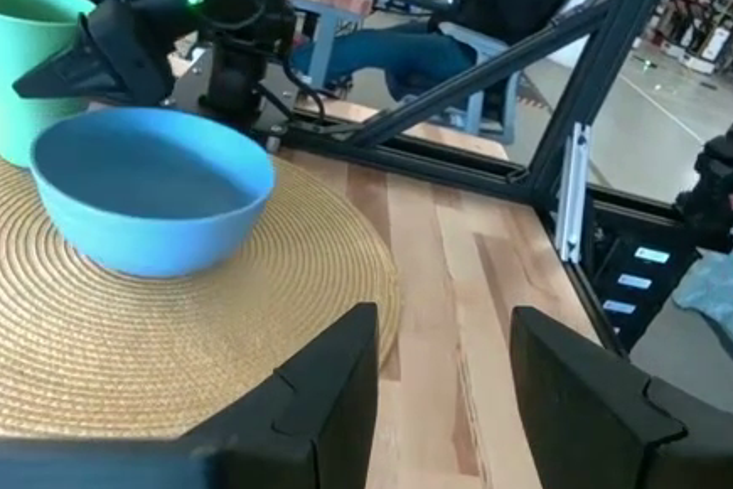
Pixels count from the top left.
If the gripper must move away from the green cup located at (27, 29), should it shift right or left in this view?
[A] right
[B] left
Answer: A
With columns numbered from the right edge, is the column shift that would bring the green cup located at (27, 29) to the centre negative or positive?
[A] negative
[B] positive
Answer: A
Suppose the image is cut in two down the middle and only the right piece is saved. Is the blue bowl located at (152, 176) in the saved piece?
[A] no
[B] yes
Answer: A
